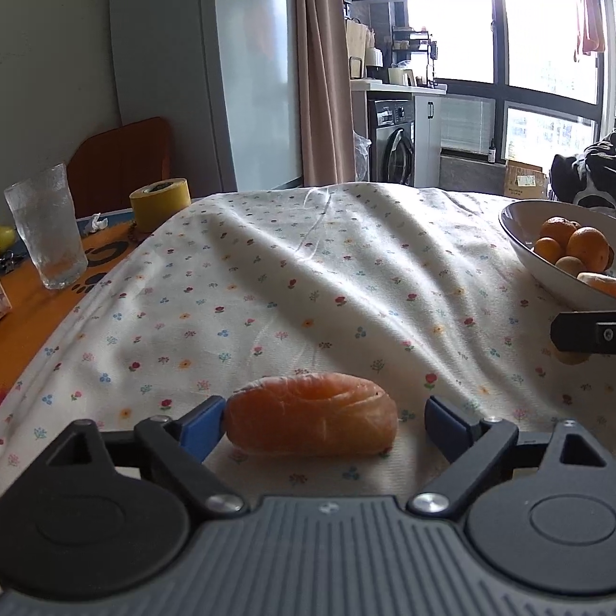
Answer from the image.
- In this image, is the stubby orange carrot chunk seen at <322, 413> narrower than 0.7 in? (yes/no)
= No.
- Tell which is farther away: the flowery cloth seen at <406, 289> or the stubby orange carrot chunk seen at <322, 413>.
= flowery cloth
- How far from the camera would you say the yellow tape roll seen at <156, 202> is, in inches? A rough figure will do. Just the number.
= 15
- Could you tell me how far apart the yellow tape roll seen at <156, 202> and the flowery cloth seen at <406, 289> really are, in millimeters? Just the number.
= 323
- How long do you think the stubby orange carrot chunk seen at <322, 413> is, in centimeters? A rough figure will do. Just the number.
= 7
